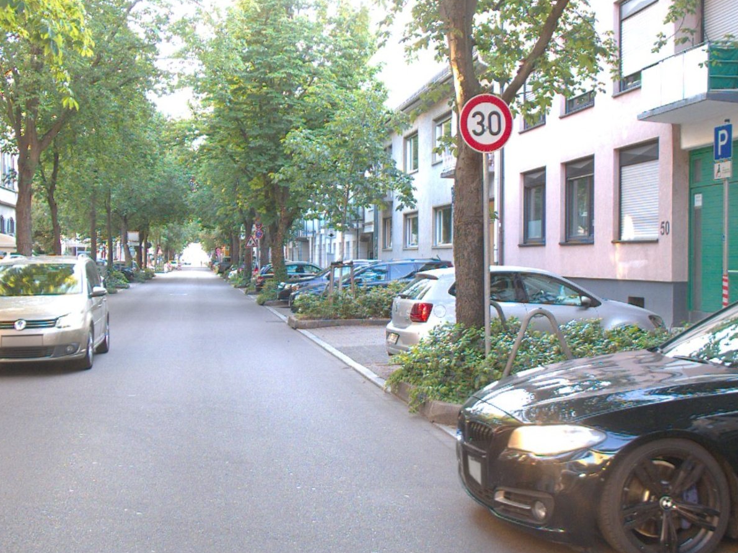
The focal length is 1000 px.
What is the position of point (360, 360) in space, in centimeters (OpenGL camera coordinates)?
(-15, -127, -1609)

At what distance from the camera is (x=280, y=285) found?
3664 cm

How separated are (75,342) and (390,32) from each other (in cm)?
608

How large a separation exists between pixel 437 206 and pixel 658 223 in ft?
60.3

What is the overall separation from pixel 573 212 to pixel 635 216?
3753 millimetres

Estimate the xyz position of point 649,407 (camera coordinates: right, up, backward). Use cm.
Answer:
(143, -64, -526)

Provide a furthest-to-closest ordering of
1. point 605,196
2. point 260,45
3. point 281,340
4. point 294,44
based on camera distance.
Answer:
point 260,45 > point 294,44 > point 605,196 > point 281,340

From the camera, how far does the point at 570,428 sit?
537 cm

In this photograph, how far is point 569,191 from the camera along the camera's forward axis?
25.2m

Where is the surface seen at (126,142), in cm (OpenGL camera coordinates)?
(-983, 517, -3997)

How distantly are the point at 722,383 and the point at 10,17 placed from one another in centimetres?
1278

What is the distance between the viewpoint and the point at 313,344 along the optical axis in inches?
762

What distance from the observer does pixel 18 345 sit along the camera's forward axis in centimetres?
1395

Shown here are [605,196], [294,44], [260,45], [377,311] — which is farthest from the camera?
[260,45]

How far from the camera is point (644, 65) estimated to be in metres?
21.0

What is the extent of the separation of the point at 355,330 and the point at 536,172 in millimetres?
8170

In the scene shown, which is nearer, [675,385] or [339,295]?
[675,385]

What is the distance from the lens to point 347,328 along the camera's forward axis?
2296cm

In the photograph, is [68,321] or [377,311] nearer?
[68,321]

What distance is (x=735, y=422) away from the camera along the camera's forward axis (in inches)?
206

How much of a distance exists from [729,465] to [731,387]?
0.41 metres

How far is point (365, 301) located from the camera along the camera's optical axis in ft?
79.8

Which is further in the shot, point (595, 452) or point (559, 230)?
point (559, 230)
